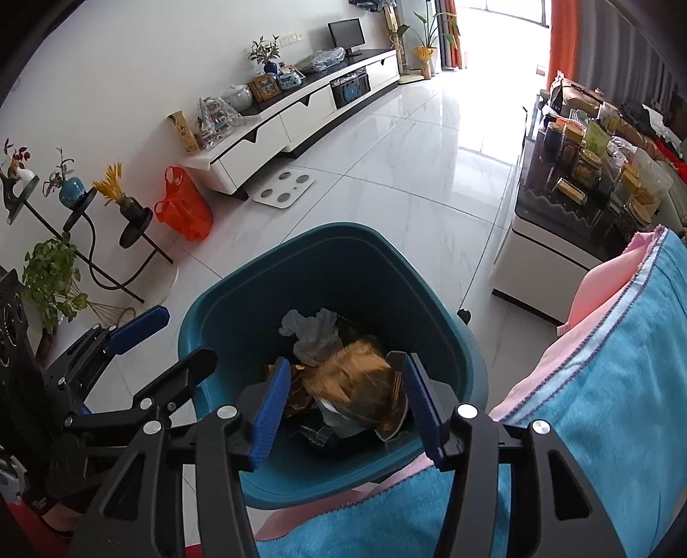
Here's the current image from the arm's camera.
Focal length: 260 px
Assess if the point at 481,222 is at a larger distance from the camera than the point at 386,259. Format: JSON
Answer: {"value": true}
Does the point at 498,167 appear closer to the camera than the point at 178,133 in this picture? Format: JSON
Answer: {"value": false}
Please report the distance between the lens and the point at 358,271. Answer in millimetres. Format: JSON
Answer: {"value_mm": 245}
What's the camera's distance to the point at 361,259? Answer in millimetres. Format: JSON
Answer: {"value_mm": 233}
